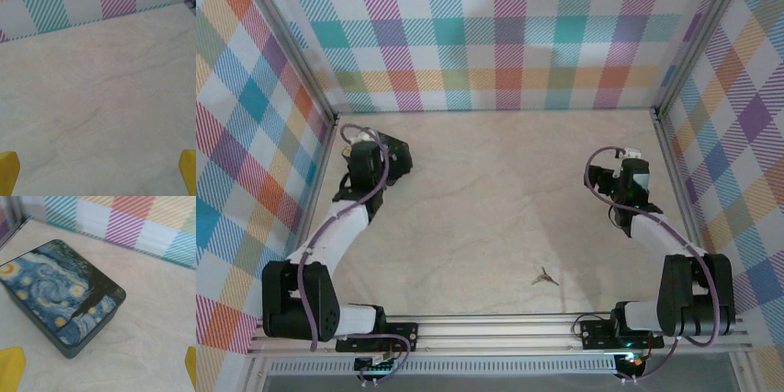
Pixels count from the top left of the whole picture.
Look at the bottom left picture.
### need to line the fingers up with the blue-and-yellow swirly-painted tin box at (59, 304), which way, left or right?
left

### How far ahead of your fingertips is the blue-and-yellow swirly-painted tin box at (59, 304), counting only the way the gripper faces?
approximately 13.1 centimeters

